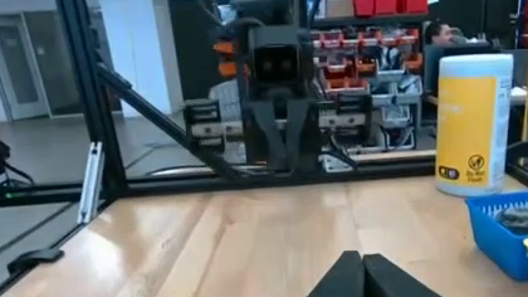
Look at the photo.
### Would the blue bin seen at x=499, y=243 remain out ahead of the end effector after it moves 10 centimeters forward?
Yes

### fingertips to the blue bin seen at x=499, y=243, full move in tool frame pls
Right: 0.177 meters, then down: 0.140 meters, then forward: 0.293 meters

